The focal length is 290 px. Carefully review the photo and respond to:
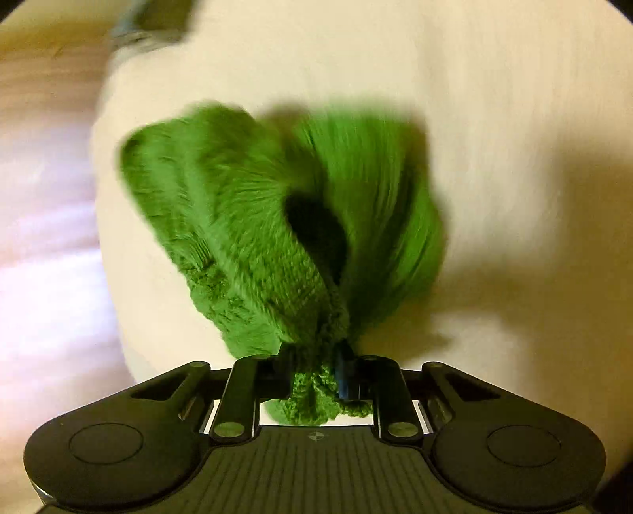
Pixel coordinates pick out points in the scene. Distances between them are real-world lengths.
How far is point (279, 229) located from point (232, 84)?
237 millimetres

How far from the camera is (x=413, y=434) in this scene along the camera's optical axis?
0.059 metres

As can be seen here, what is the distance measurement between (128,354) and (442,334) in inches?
47.92

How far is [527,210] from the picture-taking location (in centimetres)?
13.0

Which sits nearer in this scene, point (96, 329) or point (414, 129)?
point (414, 129)

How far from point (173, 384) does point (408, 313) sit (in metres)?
0.149

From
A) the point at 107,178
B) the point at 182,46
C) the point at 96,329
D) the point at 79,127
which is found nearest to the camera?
the point at 182,46

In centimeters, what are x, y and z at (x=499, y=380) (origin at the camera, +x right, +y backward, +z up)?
(12.0, -15.9, -6.5)

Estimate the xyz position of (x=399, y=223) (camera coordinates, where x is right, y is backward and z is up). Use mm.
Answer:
(46, -156, 30)

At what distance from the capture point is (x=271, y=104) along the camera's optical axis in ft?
0.764

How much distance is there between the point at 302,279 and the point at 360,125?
3.55 inches

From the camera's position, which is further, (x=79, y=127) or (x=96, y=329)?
(x=96, y=329)

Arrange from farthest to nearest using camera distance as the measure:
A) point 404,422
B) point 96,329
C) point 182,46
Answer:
point 96,329
point 182,46
point 404,422

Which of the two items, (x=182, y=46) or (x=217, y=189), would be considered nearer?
(x=217, y=189)

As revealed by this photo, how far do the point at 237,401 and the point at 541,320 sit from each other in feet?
0.539

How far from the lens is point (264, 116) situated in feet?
0.792

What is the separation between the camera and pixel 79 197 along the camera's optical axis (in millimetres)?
1069

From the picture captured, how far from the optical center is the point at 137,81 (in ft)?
1.395

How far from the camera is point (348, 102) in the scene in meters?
0.186

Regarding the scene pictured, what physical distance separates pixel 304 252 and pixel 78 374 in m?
1.889

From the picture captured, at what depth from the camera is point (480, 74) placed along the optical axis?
0.123 meters

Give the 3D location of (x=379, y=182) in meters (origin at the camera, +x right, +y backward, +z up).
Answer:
(0.034, -0.148, 0.051)

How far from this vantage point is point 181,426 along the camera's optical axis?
0.060 metres
